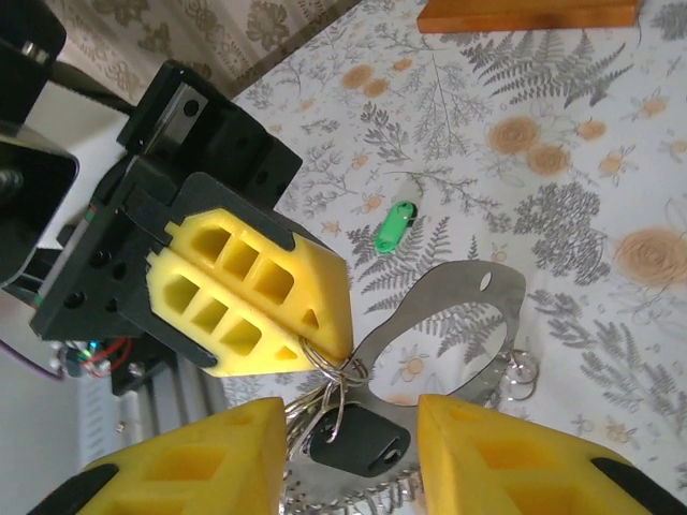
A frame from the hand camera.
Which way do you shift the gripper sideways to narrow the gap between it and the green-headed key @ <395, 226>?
Right.
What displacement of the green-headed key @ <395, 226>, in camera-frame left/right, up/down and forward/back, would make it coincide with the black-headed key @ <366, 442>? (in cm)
Left: 3.3 cm, down: 9.1 cm, back: 19.9 cm.
